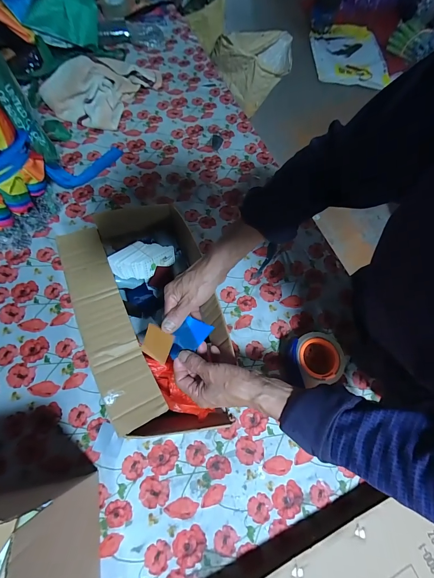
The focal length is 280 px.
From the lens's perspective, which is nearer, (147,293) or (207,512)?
(207,512)

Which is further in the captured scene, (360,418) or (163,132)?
(163,132)

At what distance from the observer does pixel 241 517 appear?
0.456 m

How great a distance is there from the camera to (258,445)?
49.8 cm

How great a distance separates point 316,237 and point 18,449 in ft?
2.415

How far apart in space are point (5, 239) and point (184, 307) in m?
0.464

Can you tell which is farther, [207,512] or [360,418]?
[207,512]

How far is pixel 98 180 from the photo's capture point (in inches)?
27.91

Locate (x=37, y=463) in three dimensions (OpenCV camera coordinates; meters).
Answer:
(-0.305, 0.297, 0.470)

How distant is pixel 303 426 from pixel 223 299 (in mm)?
335

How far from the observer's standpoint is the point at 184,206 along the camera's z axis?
695 millimetres

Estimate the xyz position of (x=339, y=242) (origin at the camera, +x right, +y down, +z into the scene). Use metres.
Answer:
(0.690, -0.261, 1.551)

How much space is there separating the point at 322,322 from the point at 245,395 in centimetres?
32.2

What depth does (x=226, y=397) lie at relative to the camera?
0.355 metres

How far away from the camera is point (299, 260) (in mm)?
653

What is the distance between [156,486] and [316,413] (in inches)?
13.10

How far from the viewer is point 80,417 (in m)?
0.502

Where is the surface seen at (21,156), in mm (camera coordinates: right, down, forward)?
(-373, -253, 524)

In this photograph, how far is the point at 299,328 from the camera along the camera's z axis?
585 millimetres

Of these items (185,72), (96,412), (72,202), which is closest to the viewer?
(96,412)

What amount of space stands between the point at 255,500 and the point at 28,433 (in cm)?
40.8

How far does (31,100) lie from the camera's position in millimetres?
837

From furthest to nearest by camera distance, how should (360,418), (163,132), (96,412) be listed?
(163,132)
(96,412)
(360,418)
